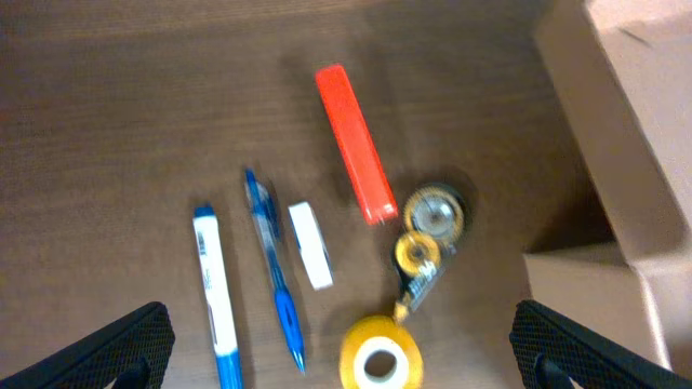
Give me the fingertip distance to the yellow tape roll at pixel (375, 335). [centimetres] The gap from the gripper tips to the yellow tape roll at pixel (375, 335) is around 14.9 centimeters.
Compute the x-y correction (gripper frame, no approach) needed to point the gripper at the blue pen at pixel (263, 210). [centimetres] The alignment correction needed for the blue pen at pixel (263, 210) in the tool frame is 5.8 centimeters left and 4.7 centimeters down.
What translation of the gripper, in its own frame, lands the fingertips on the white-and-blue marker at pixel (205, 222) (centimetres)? Using the gripper's own axes, the move from the fingertips to the white-and-blue marker at pixel (205, 222) is 9.6 centimeters left, 5.1 centimeters down and 13.9 centimeters forward.
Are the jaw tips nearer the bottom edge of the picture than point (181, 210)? Yes.
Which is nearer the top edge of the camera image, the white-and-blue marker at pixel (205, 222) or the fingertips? The white-and-blue marker at pixel (205, 222) is closer to the top edge than the fingertips.
